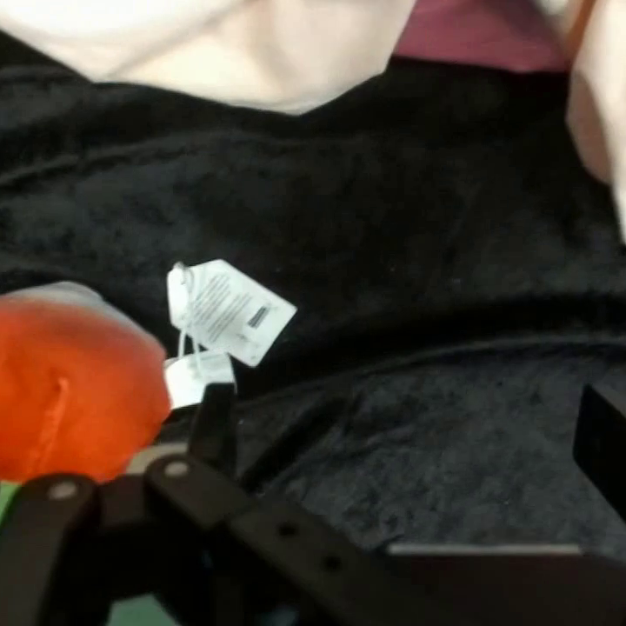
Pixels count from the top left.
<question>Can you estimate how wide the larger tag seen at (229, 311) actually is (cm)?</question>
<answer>3.6 cm.</answer>
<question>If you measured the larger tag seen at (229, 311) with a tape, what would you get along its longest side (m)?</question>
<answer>0.054 m.</answer>
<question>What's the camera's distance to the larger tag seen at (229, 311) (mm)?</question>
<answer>273 mm.</answer>
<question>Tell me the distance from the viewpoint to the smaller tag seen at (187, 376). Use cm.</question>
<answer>25.6 cm.</answer>
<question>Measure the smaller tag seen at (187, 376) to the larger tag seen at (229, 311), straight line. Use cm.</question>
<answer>3.5 cm.</answer>
